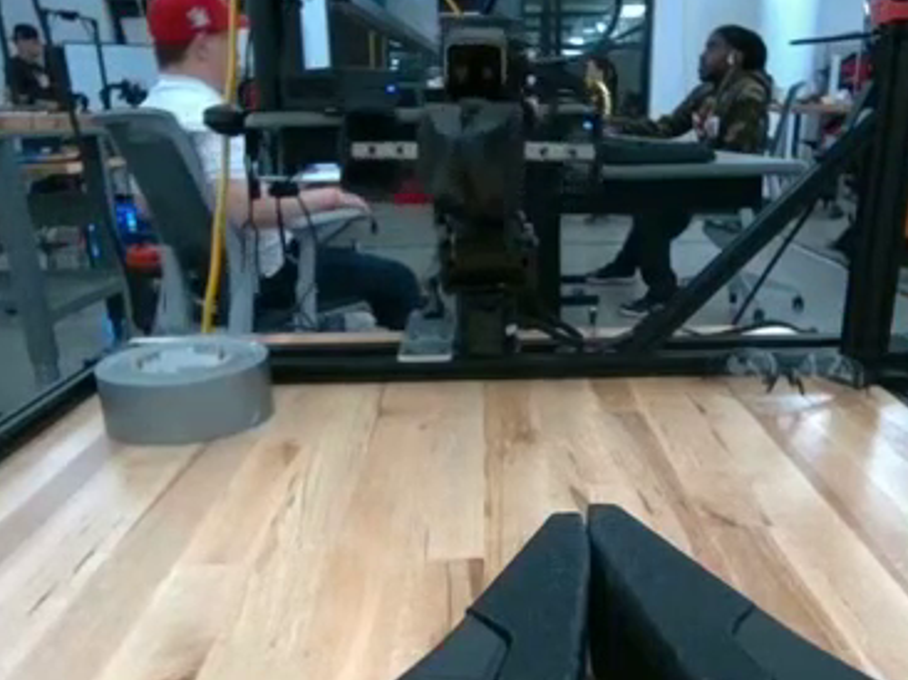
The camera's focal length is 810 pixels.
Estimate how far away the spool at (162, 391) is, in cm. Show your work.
Real size ≈ 13.1 cm
Opposite edges: (99, 396), (270, 384)
Size in pixels = √((270 - 99)² + (396 - 384)²) = 171 px
Distance = focal length × real size / size in pixels = 810 × 13.1 / 171 = 62.1 cm
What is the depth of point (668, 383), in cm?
76.9
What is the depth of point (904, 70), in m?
0.687
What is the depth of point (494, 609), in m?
0.075
